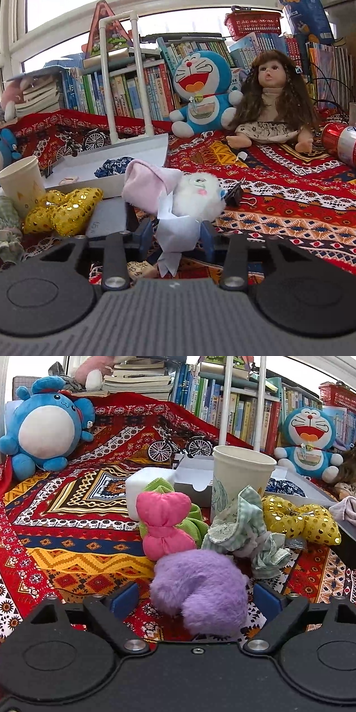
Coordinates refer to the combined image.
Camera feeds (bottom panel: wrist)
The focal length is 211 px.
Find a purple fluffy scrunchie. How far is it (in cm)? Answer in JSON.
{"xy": [199, 590], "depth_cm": 13.8}
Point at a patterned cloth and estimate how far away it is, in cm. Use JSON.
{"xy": [67, 530], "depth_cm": 21.7}
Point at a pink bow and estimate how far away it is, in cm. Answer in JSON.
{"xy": [164, 524], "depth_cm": 16.8}
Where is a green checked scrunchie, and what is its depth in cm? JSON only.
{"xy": [244, 530], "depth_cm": 17.3}
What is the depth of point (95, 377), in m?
0.399
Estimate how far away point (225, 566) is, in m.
0.156
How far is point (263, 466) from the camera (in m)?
0.202
